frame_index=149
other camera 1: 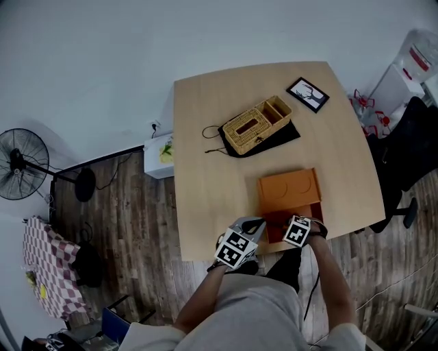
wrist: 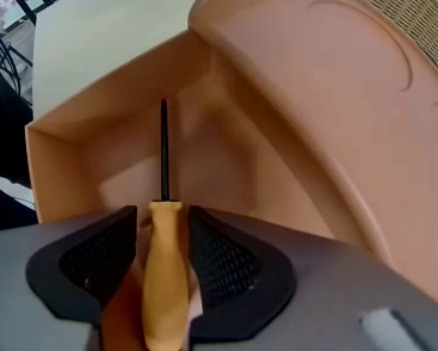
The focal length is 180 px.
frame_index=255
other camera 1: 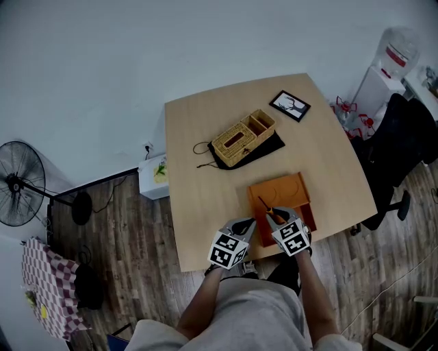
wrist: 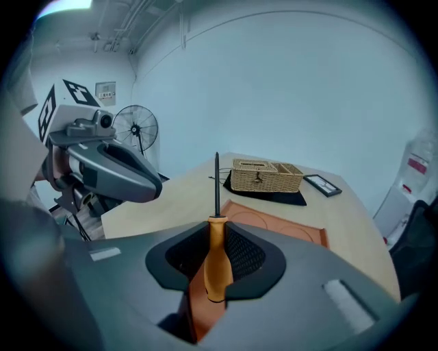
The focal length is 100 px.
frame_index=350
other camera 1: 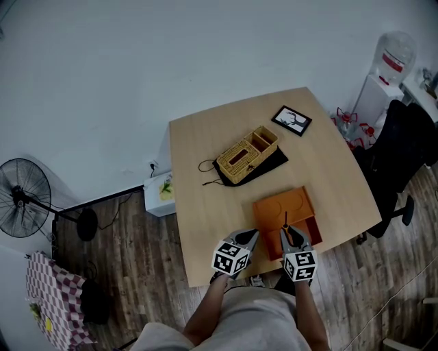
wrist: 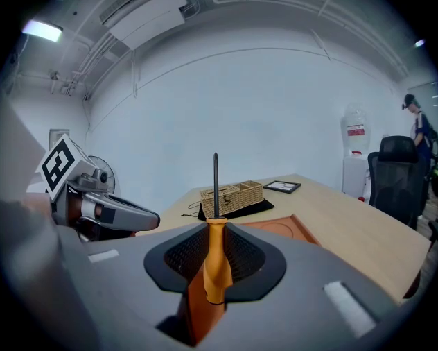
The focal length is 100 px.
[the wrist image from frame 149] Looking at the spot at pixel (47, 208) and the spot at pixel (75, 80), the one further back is the spot at pixel (75, 80).
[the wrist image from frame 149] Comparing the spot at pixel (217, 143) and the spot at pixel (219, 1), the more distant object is the spot at pixel (217, 143).
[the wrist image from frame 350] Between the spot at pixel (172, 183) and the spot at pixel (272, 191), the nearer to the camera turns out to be the spot at pixel (272, 191).
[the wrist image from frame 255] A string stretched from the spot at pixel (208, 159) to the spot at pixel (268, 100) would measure 81 centimetres.
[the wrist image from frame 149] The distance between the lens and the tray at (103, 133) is 11 centimetres.
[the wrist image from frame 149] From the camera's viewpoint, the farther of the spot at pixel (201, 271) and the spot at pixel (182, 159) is the spot at pixel (182, 159).
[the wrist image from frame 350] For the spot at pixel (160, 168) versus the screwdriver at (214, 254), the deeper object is the spot at pixel (160, 168).
